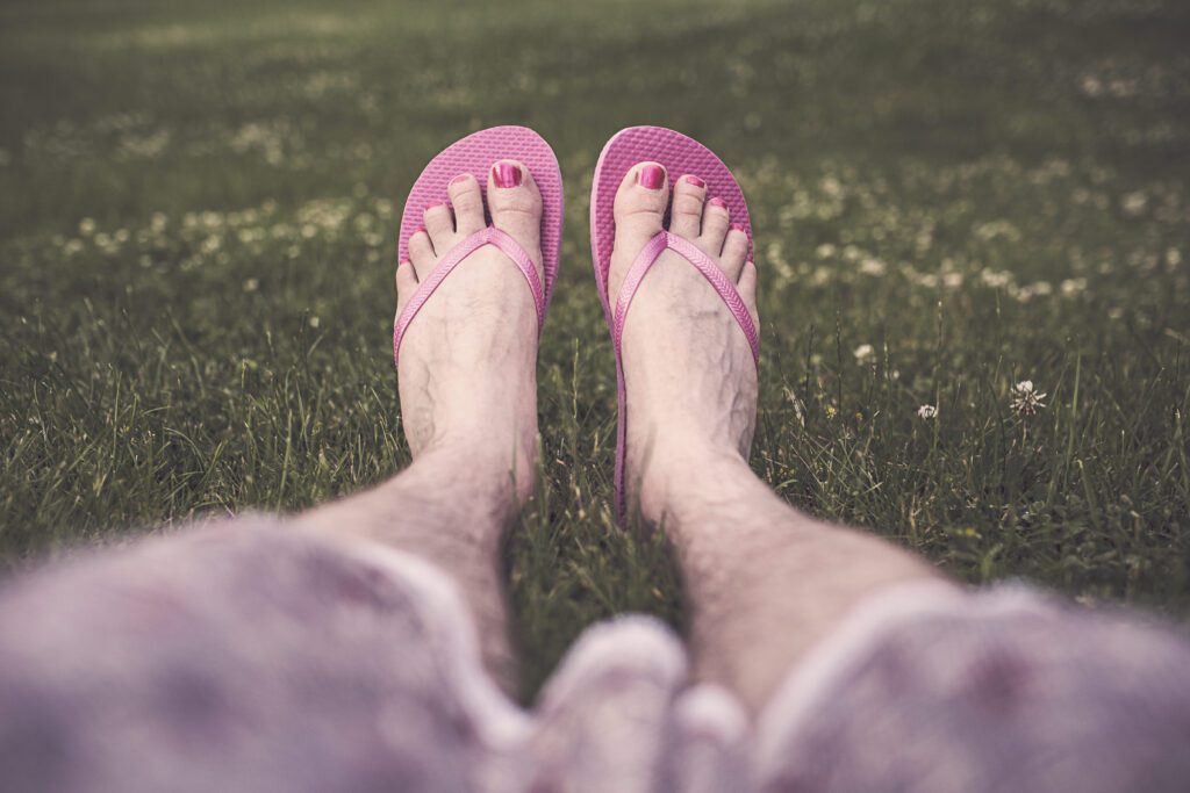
How much is the width of the pink flip flop at pixel x=602, y=240? -> 10.5 centimeters
Does a 20 centimeters opening suffice to grasp the flip flop strap at pixel x=454, y=261 across its width? -> yes
I'd like the distance from the camera to the flip flop strap at pixel x=454, y=261. -> 68.7 centimeters
What is the depth value of the pink flip flop at pixel x=602, y=240? -> 69.9 centimeters
Longest side of the pink flip flop at pixel x=602, y=240 — how long? -> 25.3 centimeters
What is the Euclidean distance between the pink flip flop at pixel x=602, y=240 and the flip flop strap at pixel x=454, y=261? -> 9.3 centimeters
